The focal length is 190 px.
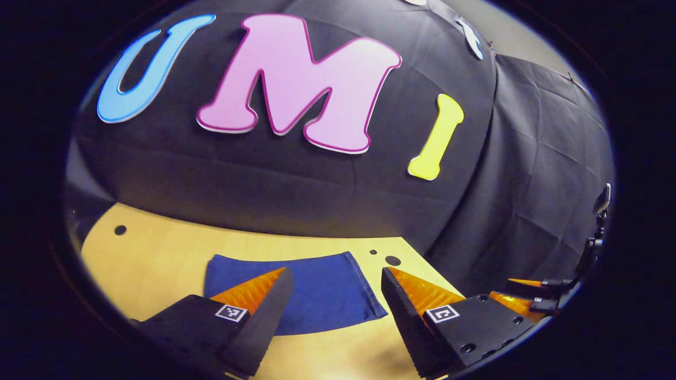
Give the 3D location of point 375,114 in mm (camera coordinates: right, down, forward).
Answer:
(83, -186, 365)

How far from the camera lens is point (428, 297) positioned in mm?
84

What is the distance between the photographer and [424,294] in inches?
3.49

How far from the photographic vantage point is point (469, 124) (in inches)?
19.41

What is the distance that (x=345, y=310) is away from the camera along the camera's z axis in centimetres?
32.4

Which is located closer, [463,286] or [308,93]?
[308,93]

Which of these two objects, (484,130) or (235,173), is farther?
(484,130)

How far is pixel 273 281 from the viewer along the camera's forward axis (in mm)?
113

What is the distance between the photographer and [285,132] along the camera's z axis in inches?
12.68

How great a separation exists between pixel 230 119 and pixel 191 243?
381 millimetres

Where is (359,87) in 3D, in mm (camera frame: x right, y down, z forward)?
(44, -238, 319)

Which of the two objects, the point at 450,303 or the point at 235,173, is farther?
the point at 235,173

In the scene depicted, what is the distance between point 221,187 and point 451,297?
1.447ft

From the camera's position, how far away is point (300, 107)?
30.4 centimetres

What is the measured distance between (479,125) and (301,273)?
832mm

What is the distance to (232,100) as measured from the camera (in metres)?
0.25

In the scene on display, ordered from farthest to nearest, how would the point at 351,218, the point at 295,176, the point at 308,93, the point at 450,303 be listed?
the point at 351,218, the point at 295,176, the point at 308,93, the point at 450,303

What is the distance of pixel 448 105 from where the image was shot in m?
0.42

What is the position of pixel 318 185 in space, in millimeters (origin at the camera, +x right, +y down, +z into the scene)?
(-45, -12, 426)

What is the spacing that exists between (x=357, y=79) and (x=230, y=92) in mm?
246

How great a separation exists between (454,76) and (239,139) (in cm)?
63.9

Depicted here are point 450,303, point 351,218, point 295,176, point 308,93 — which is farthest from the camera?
point 351,218

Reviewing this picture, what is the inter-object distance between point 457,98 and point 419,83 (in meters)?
0.19
